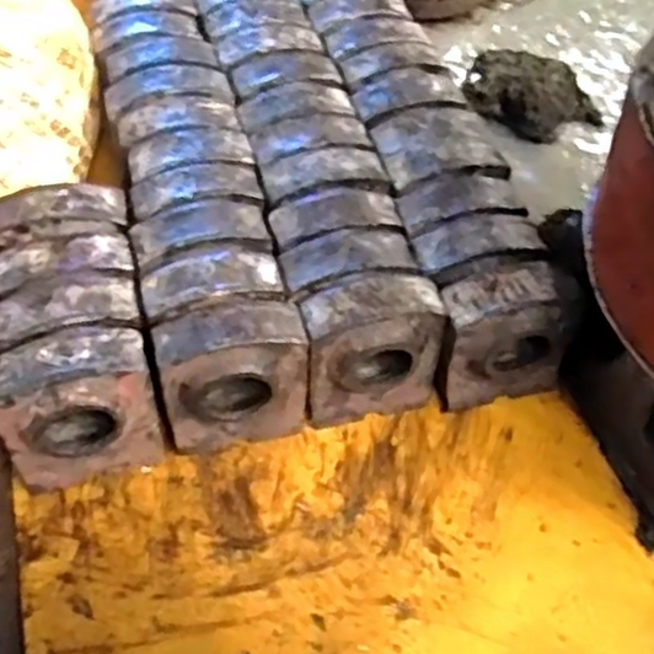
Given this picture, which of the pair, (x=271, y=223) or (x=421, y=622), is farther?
(x=271, y=223)

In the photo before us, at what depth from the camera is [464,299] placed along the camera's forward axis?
92.4cm

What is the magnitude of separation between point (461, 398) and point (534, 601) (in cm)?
23.9

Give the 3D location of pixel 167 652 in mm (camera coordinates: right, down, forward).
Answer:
(-153, 313, 846)

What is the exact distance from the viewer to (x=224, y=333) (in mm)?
877

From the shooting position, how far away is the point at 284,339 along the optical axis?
2.912 feet

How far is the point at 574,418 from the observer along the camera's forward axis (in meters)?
1.022

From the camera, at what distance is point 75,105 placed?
3.633 ft

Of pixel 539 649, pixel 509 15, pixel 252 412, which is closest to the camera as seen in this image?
pixel 539 649

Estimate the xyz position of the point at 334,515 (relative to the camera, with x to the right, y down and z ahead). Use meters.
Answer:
(0.009, 0.204, 0.940)

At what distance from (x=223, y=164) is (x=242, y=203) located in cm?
7.0

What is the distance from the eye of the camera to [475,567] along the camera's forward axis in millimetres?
913

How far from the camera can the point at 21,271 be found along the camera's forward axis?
0.920 metres

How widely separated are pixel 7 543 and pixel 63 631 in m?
0.122

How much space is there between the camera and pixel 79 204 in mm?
983

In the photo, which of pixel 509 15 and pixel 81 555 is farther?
pixel 509 15

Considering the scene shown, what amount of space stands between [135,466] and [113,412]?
0.397ft

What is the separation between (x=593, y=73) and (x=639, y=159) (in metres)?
0.664

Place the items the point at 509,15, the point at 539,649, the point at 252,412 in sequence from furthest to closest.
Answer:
the point at 509,15
the point at 252,412
the point at 539,649

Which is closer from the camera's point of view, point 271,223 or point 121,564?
point 121,564

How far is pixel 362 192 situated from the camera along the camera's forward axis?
40.87 inches

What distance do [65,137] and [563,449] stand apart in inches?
28.76

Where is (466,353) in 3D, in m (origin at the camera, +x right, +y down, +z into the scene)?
(0.153, 0.029, 0.940)
